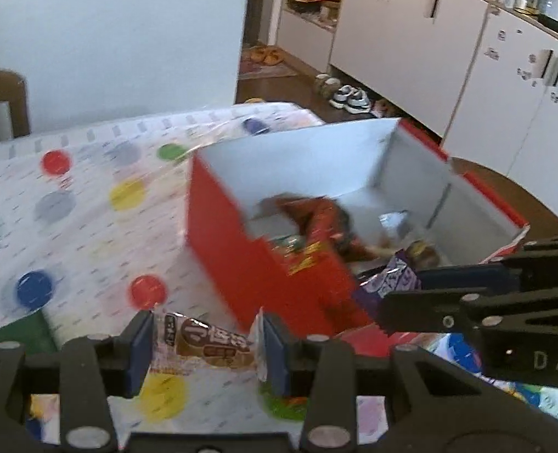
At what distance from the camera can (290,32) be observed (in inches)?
107.92

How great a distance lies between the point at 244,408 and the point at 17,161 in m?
0.405

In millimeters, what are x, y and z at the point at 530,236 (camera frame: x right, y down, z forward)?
(412, 15, 574)

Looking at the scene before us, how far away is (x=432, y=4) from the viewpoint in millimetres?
1771

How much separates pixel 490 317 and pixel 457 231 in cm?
33.9

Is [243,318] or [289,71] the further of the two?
[289,71]

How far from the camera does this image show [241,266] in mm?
309

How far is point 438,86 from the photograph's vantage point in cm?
193.2

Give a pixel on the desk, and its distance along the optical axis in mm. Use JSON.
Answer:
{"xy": [88, 235], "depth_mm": 377}

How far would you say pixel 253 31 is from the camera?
2.891 meters

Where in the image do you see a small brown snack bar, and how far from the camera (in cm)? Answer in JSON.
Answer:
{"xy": [207, 339], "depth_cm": 14.1}

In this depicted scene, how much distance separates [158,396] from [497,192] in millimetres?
578

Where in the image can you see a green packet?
[13,336]

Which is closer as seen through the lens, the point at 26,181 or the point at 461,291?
the point at 461,291

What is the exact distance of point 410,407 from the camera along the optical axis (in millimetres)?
69

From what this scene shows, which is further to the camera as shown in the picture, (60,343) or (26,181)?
(26,181)

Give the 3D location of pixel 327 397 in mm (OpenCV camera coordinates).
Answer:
(10, 33, 75)

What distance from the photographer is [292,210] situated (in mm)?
405

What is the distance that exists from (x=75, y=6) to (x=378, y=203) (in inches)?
37.02

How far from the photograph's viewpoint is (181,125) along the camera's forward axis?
56.1 centimetres
